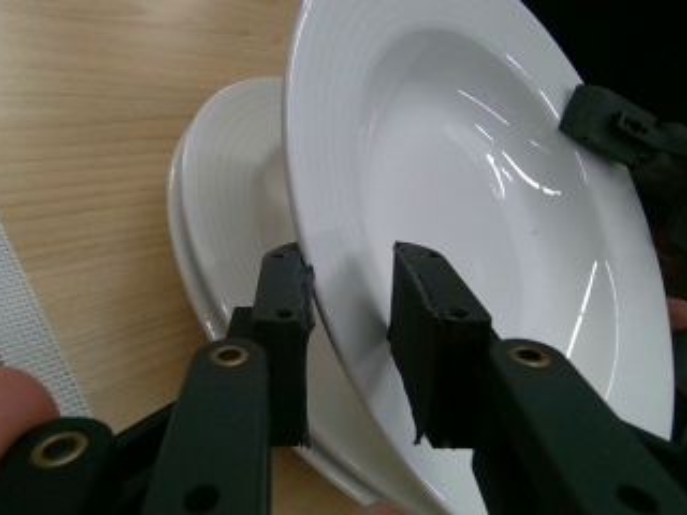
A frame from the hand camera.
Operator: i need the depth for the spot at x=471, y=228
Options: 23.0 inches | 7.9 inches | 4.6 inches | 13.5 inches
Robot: 7.9 inches
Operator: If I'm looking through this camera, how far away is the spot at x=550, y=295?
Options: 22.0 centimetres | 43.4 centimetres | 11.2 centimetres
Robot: 22.0 centimetres
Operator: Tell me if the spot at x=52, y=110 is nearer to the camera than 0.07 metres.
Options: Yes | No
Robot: No
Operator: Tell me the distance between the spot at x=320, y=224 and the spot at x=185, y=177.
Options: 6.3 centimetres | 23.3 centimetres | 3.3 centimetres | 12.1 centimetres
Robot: 6.3 centimetres
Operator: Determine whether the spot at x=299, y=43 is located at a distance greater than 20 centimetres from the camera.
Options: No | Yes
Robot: No
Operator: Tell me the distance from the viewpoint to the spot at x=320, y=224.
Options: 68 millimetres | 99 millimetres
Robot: 99 millimetres
